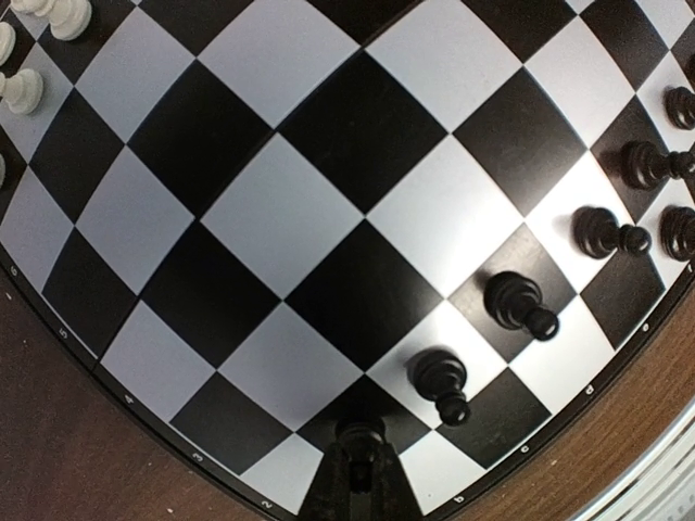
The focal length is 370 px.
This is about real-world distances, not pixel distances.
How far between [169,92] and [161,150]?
0.016 meters

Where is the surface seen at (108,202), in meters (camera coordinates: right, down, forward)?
(-0.073, -0.020, 0.090)

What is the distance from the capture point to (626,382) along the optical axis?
0.129 meters

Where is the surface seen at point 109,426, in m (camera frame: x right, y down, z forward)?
(-0.109, 0.068, 0.125)

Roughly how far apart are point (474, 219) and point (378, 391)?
5.6 centimetres

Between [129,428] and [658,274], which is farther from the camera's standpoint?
[129,428]

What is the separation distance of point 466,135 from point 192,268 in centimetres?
8.2

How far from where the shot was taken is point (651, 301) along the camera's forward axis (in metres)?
0.102

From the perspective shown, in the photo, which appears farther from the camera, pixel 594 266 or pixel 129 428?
pixel 129 428

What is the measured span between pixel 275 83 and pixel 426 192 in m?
0.049

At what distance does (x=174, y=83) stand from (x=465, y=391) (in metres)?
0.124

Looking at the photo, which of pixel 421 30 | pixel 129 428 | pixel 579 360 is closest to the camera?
pixel 421 30

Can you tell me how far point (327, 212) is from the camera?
93mm

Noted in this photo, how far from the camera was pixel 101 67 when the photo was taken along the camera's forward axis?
0.080 meters

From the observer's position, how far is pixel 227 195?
91mm

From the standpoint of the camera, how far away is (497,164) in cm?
9.1

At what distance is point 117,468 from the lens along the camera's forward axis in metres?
0.131

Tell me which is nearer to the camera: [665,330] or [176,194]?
[176,194]

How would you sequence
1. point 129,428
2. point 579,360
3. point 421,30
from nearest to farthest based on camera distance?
point 421,30
point 579,360
point 129,428

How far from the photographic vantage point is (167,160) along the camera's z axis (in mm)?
88

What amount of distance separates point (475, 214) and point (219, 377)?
88mm

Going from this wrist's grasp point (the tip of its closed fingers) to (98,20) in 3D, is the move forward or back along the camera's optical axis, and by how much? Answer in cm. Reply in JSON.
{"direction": "back", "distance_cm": 1.7}

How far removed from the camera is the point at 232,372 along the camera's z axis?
0.102 m

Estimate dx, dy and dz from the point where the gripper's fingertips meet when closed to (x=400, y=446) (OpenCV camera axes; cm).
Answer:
(1.3, 0.4, 1.7)

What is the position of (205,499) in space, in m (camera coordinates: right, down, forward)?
(-0.069, 0.104, 0.135)

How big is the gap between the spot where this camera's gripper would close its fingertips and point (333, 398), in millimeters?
21

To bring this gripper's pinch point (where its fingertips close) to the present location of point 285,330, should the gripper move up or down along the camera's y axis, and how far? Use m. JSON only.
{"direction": "up", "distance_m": 0.037}
